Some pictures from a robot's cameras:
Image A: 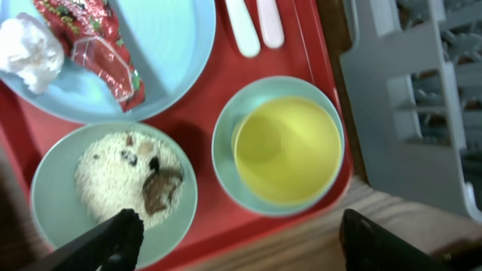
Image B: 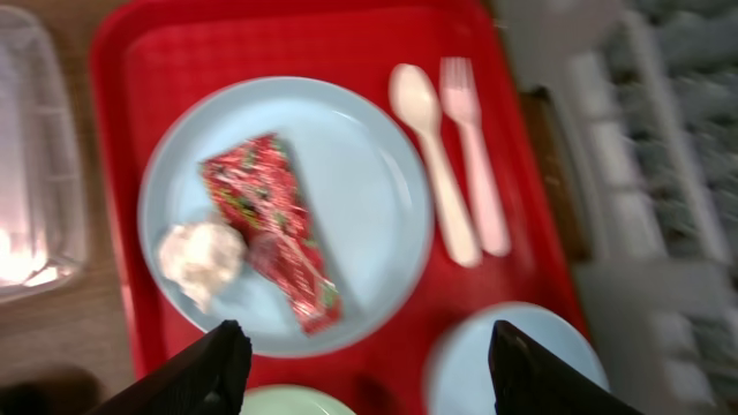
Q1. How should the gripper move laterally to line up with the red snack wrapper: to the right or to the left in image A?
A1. left

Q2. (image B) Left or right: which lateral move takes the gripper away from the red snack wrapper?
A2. right

